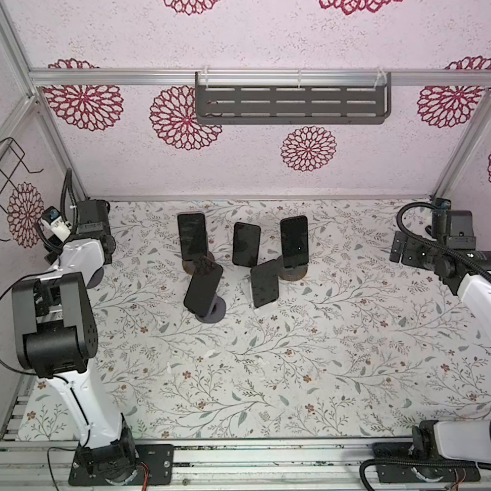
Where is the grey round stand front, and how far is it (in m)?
(217, 309), 0.984 m
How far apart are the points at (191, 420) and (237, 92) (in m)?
0.784
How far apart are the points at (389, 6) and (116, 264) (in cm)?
94.1
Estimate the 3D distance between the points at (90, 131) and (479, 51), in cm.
104.6
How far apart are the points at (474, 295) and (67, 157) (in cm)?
109.5
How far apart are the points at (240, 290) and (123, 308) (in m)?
0.312
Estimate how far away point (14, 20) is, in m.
0.859
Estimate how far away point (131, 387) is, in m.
0.858
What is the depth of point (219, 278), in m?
0.897
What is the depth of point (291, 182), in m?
1.251
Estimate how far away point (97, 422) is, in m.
0.608
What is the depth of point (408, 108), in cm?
104.4
